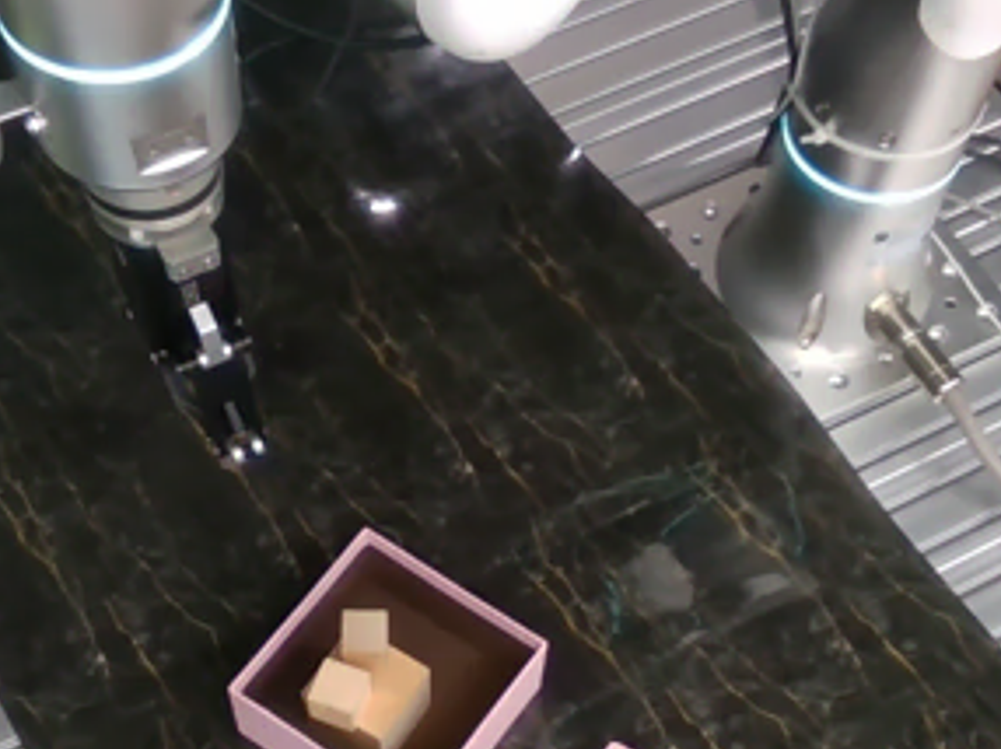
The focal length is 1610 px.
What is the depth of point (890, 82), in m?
0.99
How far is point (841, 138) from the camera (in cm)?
104.8
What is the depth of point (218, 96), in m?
0.73
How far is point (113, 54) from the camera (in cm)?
66.9
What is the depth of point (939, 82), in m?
0.99
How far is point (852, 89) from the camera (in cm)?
101.4
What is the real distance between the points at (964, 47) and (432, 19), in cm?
46.0
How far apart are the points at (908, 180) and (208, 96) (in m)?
0.54
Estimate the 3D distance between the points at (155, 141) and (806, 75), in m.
0.51
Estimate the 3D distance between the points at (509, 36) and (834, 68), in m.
0.43
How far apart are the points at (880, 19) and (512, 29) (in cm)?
40.6
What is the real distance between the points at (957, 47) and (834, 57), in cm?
8.0
